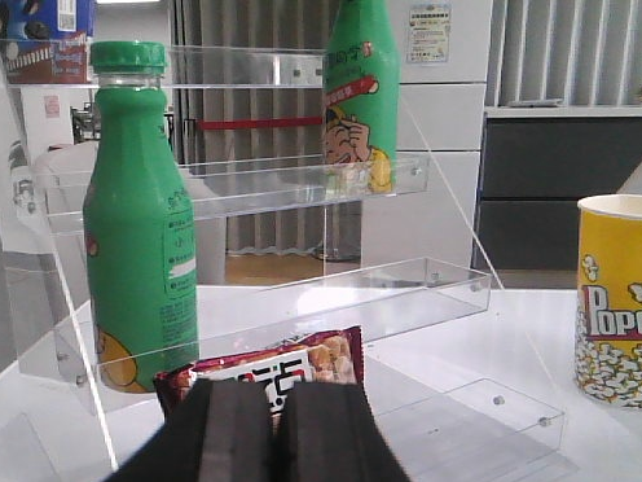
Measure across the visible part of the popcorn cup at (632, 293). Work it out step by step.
Actual size ≈ 19.6 cm
Opposite edges: (630, 406), (635, 196)
Size in the image = √((635 − 630)² + (406 − 196)²) = 210 px
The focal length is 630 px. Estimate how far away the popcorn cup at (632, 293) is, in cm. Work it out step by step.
Distance from the camera = focal length × actual size / size in the image = 630 × 19.6 / 210 = 58.8 cm
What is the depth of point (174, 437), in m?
0.092
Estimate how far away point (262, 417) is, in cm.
10.1
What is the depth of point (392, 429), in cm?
55.2
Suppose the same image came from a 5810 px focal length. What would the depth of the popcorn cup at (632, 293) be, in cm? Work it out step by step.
Distance from the camera = focal length × actual size / size in the image = 5810 × 19.6 / 210 = 542.3 cm
